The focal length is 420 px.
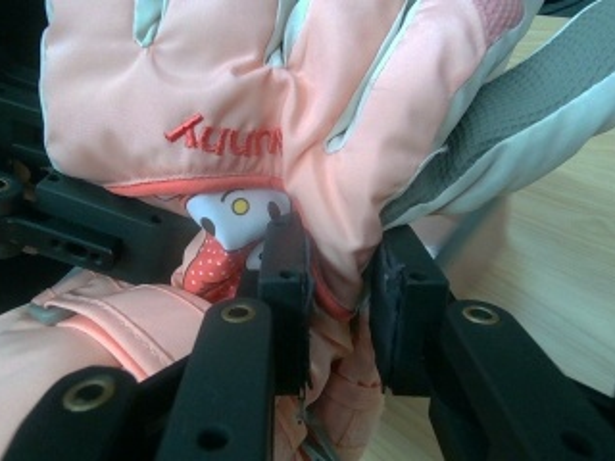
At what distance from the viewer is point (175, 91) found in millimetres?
84

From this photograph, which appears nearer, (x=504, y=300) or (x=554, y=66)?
(x=554, y=66)

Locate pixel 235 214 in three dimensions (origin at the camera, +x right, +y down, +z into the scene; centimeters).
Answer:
(-1.6, -0.4, 9.4)

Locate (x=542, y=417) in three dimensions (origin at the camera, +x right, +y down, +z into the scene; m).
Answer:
(0.027, 0.022, 0.049)

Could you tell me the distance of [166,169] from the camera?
3.57 inches

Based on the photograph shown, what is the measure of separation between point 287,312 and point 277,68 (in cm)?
4.9

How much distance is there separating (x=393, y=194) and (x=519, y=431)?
0.05 meters

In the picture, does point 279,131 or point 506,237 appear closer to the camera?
point 279,131

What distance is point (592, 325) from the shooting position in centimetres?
23.8

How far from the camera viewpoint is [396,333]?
7.8 centimetres

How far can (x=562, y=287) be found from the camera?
0.836 ft

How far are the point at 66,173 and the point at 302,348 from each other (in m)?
0.07

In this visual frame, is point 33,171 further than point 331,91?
Yes

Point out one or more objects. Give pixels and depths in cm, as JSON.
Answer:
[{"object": "grey textured palm panel", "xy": [541, 106], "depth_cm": 8.1}, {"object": "red embroidered lettering", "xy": [221, 139], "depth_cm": 8.8}]

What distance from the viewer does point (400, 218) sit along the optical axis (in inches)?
3.64

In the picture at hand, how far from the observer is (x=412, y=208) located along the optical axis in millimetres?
91

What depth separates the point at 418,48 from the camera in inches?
3.04
